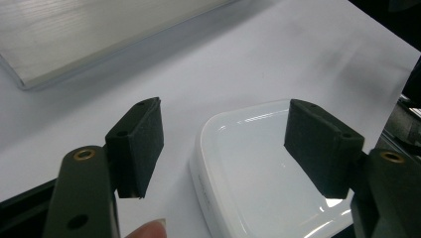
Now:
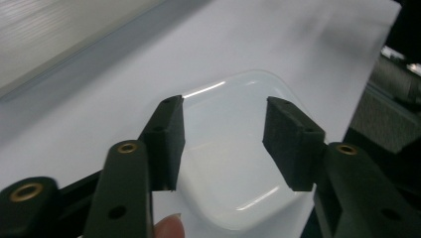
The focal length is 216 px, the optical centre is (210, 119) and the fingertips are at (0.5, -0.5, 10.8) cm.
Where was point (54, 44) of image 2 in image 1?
[91, 41]
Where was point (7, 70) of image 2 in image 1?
[44, 61]
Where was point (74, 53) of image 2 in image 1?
[109, 53]
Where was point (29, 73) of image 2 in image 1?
[64, 67]
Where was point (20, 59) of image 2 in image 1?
[58, 52]
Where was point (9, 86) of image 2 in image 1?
[43, 77]
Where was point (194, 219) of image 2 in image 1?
[202, 234]
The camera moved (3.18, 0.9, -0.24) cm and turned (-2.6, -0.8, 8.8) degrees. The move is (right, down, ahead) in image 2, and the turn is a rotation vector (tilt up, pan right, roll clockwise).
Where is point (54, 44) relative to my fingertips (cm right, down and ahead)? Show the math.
In image 1: (91, 41)
Lens distortion: small
Without the rotation = (91, 41) rotated by (2.6, 0.8, -8.8) degrees = (82, 50)
Parallax in x = 82 - 54 = 28 px
Pixels from centre = 82 - 210 = -128 px
Depth = (focal length × move right - pixels from centre × move ahead) / parallax = (216 × 3.18 - (-128) × (-0.24)) / 28 = (686.88 - 30.72) / 28 = 656.16 / 28 = 23.4 cm
Right of the camera ≈ -17.1 cm
Down from the camera ≈ -8.2 cm
From the fingertips = (right, down, depth) - fingertips = (-17.1, -8.2, 23.4) - (0.5, -0.5, 10.8) = (-17.6, -7.7, 12.6) cm
If I closed now, would that point be between the fingertips? no
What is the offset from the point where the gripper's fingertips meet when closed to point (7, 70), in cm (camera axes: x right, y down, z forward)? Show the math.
In image 1: (44, 61)
Lens distortion: small
Without the rotation = (44, 61) rotated by (2.6, 0.8, -8.8) degrees = (39, 77)
Parallax in x = 39 - 7 = 32 px
Pixels from centre = 39 - 210 = -171 px
Depth = (focal length × move right - pixels from centre × move ahead) / parallax = (216 × 3.18 - (-171) × (-0.24)) / 32 = (686.88 - 41.04) / 32 = 645.84 / 32 = 20.2 cm
Right of the camera ≈ -19.2 cm
Down from the camera ≈ -4.6 cm
From the fingertips = (right, down, depth) - fingertips = (-19.2, -4.6, 20.2) - (0.5, -0.5, 10.8) = (-19.7, -4.1, 9.4) cm
If I closed now, would that point be between the fingertips? no
